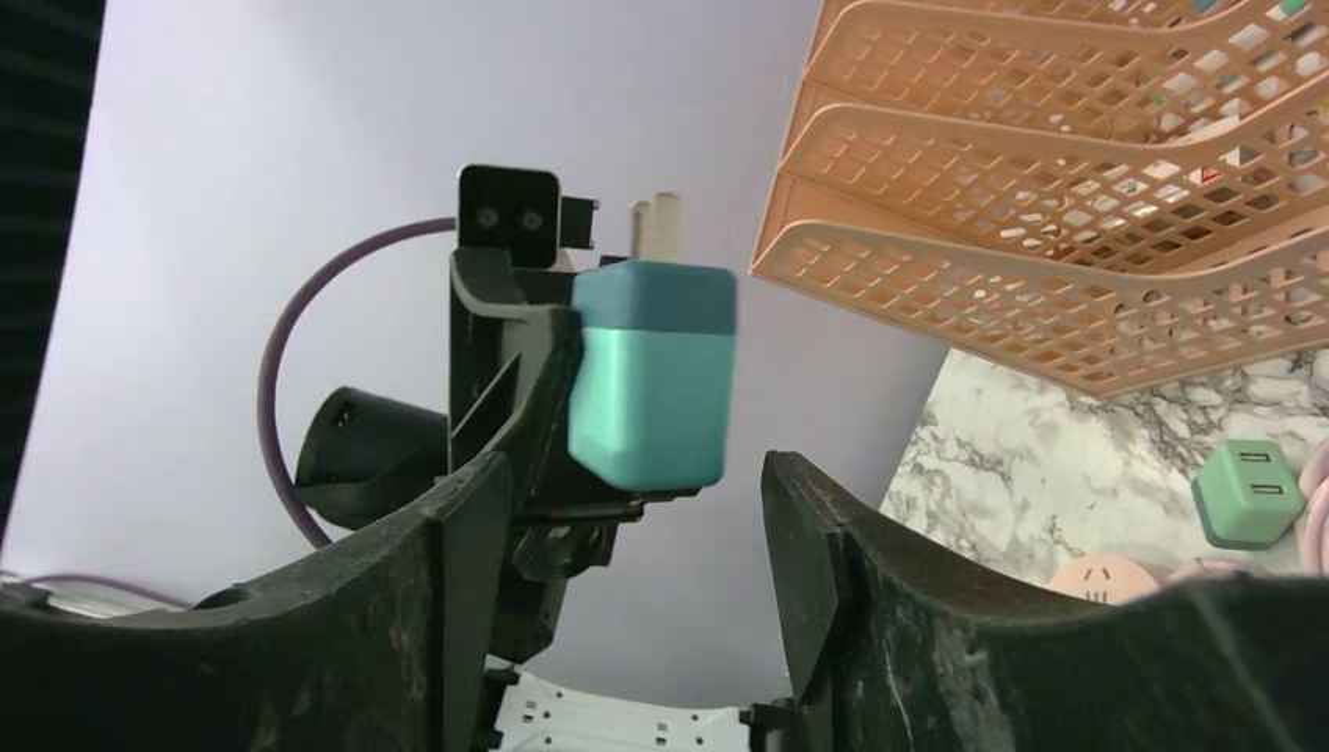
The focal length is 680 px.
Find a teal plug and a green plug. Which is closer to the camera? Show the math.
Teal plug: pixel (648, 408), depth ~ 13.2 cm
Green plug: pixel (1243, 486), depth ~ 32.2 cm
Depths: 13.2 < 32.2
Answer: teal plug
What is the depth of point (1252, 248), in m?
0.40
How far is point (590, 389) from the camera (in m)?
0.15
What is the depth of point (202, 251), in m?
0.71
